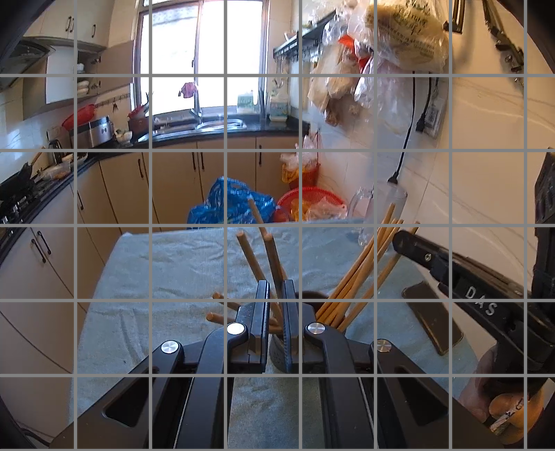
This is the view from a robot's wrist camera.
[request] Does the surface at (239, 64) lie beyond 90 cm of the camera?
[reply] Yep
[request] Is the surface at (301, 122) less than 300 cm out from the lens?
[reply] Yep
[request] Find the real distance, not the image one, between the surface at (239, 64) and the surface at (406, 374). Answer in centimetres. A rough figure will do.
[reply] Approx. 202 cm
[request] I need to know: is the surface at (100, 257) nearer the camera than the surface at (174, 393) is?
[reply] Nope
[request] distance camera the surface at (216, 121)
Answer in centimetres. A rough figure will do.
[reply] Approx. 146 cm
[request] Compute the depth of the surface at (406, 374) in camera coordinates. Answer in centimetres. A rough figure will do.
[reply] Approx. 5 cm
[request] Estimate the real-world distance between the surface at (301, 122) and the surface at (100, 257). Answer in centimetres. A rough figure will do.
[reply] Approx. 164 cm
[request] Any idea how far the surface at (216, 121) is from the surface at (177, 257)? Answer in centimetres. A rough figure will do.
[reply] Approx. 141 cm
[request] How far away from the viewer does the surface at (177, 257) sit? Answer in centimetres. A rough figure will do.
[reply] Approx. 41 cm
